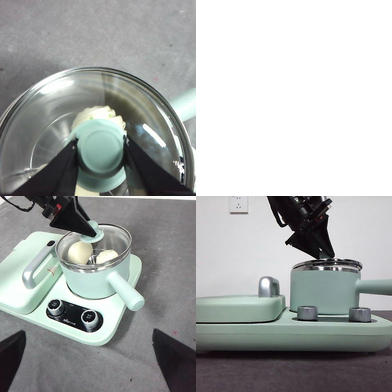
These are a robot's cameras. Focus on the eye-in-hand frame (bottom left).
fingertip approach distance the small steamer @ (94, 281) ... 24.6 cm
